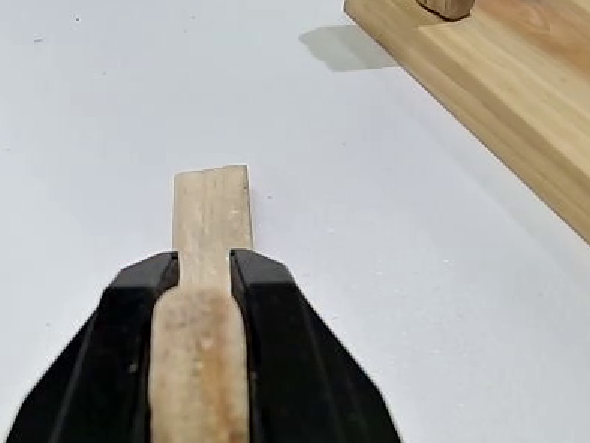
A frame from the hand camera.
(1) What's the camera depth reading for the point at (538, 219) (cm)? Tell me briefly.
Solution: Roughly 23.3 centimeters.
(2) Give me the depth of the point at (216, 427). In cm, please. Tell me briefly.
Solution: 5.9 centimeters from the camera.
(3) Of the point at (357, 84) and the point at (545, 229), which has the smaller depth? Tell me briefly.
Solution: It looks like the point at (545, 229) is nearer.
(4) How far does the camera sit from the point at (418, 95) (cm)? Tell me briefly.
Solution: 28.1 centimeters or so.
